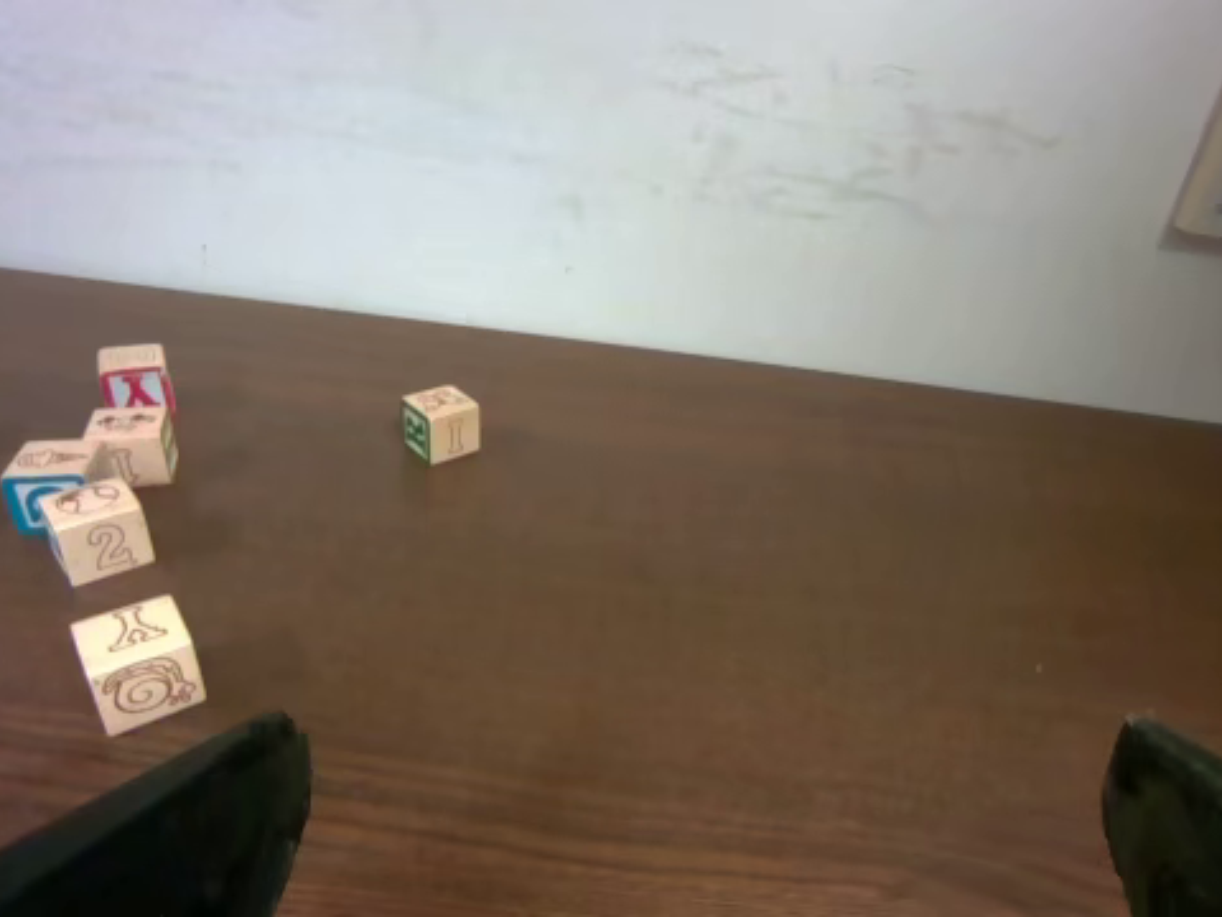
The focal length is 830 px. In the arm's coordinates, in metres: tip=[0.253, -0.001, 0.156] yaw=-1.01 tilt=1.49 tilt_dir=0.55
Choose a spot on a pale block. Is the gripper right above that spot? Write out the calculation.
Pale block: at (103, 546)
Going straight down, the gripper lands: below the image
Gap right in the image ≈ -0.230 m
Gap up in the image ≈ 0.207 m
Image right, in the arm's axes = (cos(yaw), sin(yaw)) = (cos(-1.01), sin(-1.01)) = (0.532, -0.847)
Image up, in the arm's axes = (-sin(yaw), cos(yaw)) = (0.847, 0.532)
Move = gap right × image right + gap up × image up = -0.230 × (0.532, -0.847) + 0.207 × (0.847, 0.532) = (0.053, 0.305) m
Goal = tip + move = (0.253, -0.001) + (0.053, 0.305) = (0.306, 0.304) m
Length of the move = √(0.053² + 0.305²) = 0.310 m
Lined up (within 0.02 m)? 0.310 ≥ 0.02, so no
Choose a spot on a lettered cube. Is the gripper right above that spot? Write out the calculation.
Lettered cube: at (136, 650)
Going straight down, the gripper lands: below the image
Gap right in the image ≈ -0.174 m
Gap up in the image ≈ 0.140 m
Image right, in the arm's axes = (cos(yaw), sin(yaw)) = (cos(-1.01), sin(-1.01)) = (0.532, -0.847)
Image up, in the arm's axes = (-sin(yaw), cos(yaw)) = (0.847, 0.532)
Move = gap right × image right + gap up × image up = -0.174 × (0.532, -0.847) + 0.140 × (0.847, 0.532) = (0.026, 0.222) m
Goal = tip + move = (0.253, -0.001) + (0.026, 0.222) = (0.279, 0.221) m
Length of the move = √(0.026² + 0.222²) = 0.224 m
Lined up (within 0.02 m)? 0.224 ≥ 0.02, so no
